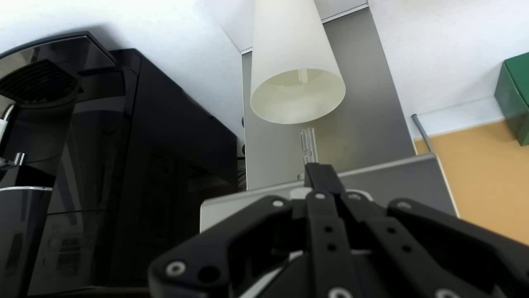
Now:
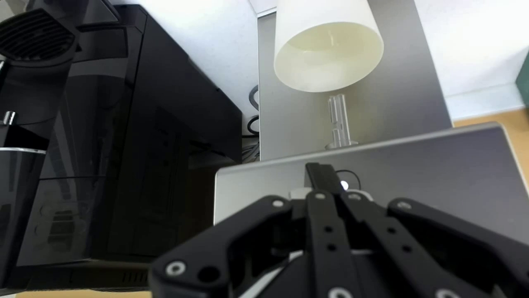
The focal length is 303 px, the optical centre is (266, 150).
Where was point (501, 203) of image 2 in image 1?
hidden
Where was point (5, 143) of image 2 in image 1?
[15, 182]
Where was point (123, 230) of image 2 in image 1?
[123, 257]
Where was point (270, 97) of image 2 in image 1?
[254, 127]
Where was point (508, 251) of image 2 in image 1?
on the gripper
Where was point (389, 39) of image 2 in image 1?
[358, 71]
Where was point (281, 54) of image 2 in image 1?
[256, 94]
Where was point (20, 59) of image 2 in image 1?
[28, 102]
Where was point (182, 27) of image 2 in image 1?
[174, 65]
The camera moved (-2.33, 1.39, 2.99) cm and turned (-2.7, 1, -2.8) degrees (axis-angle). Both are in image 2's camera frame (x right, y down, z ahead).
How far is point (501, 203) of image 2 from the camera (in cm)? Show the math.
Same point in image 1: hidden, so can't triangulate
Depth by eye ≈ 15.3 cm
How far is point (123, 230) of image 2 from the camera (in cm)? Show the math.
Same point in image 1: (123, 257)
Lens distortion: small
Corrected for the turn = (123, 257) rotated by (2.7, -1, 2.8) degrees = (114, 235)
Shift in x = 114 - 123 = -9 px, too small to triangulate
Depth by eye ≈ 30.0 cm
